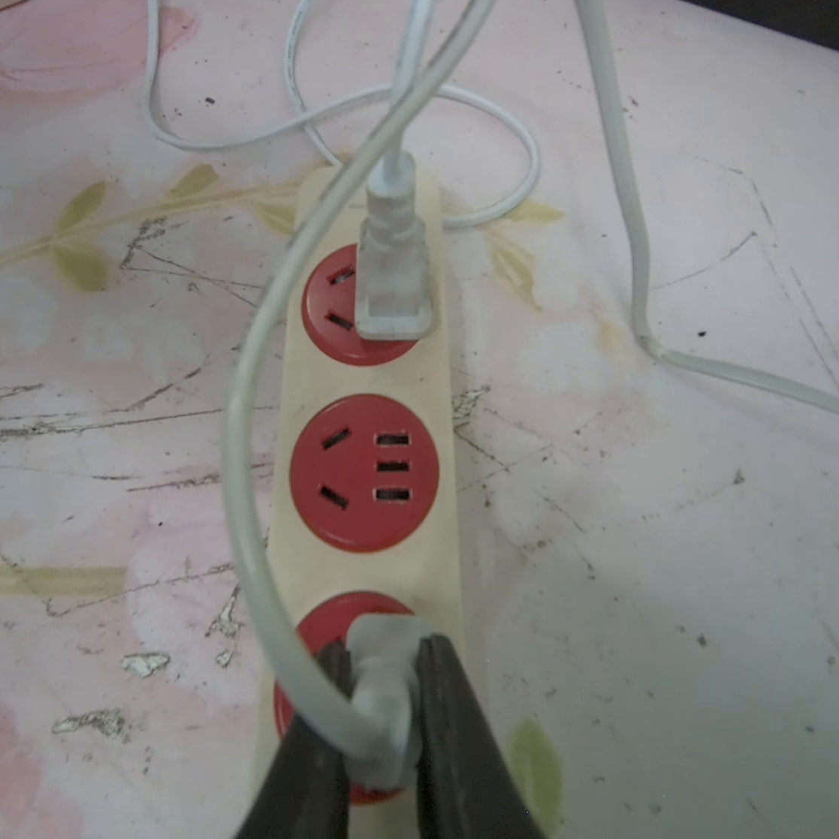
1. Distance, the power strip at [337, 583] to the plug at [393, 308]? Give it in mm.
Approximately 63mm
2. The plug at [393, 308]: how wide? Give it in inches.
Approximately 0.6in
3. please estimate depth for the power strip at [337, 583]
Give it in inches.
Approximately 4.6in
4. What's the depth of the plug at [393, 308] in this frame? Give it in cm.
Approximately 12.6cm
